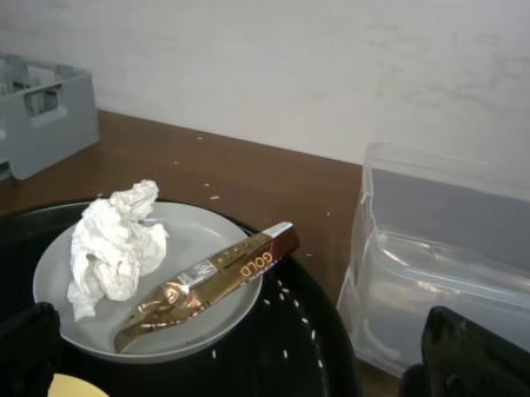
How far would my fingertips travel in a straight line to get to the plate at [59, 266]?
27.8 centimetres
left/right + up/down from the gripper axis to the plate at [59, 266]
left 15.4 centimetres, then down 12.7 centimetres
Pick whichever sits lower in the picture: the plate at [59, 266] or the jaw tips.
the jaw tips
